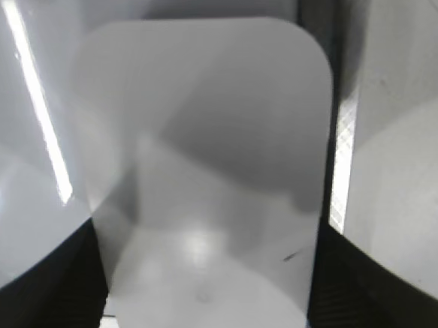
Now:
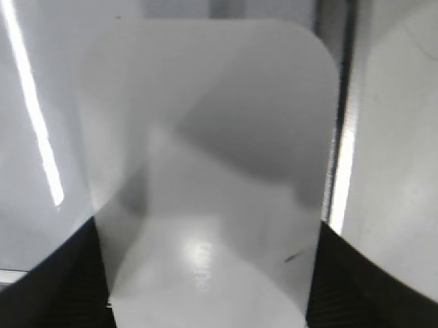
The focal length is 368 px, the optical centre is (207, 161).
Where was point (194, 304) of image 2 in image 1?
out of view
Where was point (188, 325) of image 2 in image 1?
out of view
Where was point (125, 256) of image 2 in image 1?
moved
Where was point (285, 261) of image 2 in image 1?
moved
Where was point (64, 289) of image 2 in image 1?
on the gripper
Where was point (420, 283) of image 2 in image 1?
hidden
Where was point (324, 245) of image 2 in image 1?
on the gripper
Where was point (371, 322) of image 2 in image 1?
on the gripper
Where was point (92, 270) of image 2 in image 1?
on the gripper
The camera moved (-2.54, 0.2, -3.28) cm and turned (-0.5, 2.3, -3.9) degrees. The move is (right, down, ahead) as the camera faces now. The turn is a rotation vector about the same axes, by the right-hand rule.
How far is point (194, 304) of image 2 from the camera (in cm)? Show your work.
In image 1: out of view, so can't triangulate
Depth: about 11.2 cm
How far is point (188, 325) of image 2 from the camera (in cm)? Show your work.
In image 1: out of view, so can't triangulate
Depth: about 11.6 cm
